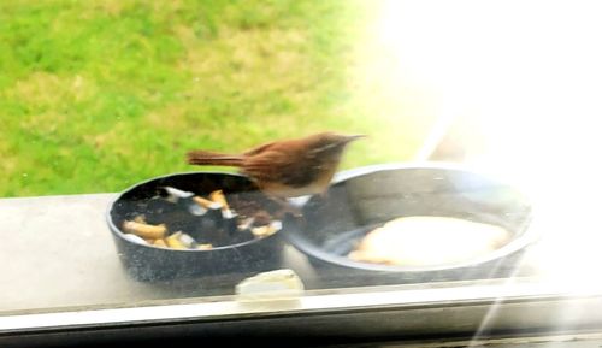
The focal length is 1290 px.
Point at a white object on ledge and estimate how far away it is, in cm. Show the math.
Pixel: (271, 285)
Endpoints: (236, 289), (302, 283)
Size in the image = sqrt((302 - 236)**2 + (289 - 283)**2) = 66 px
Physical size ~ 4.7 cm
Distance from the camera = focal length * physical size / size in the image = 1290 * 4.7 / 66 = 91.9 cm
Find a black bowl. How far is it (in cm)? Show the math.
Pixel: (408, 200)
Endpoints: (285, 231), (531, 207)
Size in the image = sqrt((531 - 285)**2 + (231 - 207)**2) = 247 px
Physical size ~ 18.9 cm
Distance from the camera = focal length * physical size / size in the image = 1290 * 18.9 / 247 = 98.7 cm
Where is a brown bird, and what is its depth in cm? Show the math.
Pixel: (285, 163)
Endpoints: (189, 163), (363, 136)
Size in the image = sqrt((363 - 189)**2 + (163 - 136)**2) = 176 px
Physical size ~ 12.8 cm
Distance from the camera = focal length * physical size / size in the image = 1290 * 12.8 / 176 = 93.8 cm
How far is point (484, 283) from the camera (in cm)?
91.3
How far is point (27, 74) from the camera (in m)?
0.943
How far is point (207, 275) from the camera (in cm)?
92.4
